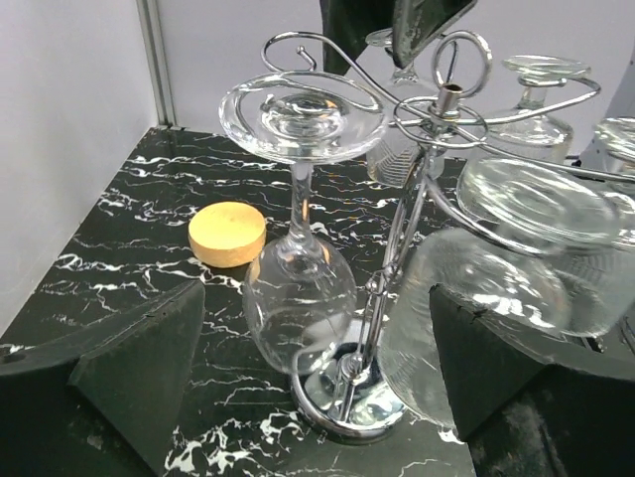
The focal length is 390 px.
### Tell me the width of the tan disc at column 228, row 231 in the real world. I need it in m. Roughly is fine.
About 0.11 m

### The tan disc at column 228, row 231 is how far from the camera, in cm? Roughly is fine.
About 55 cm

